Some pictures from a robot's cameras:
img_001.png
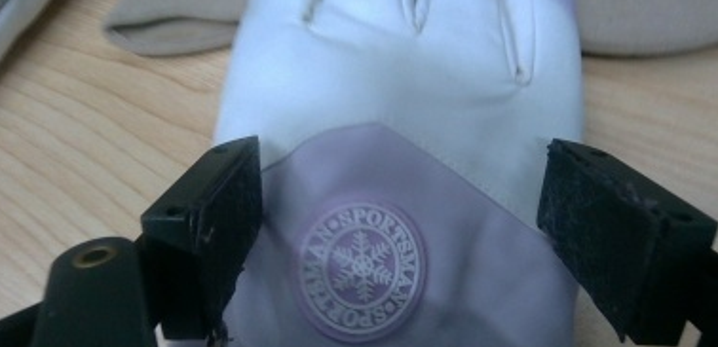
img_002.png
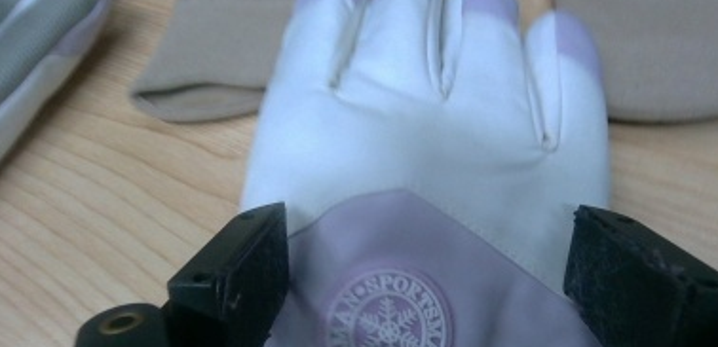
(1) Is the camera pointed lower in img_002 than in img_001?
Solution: No
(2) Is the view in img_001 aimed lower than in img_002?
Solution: Yes
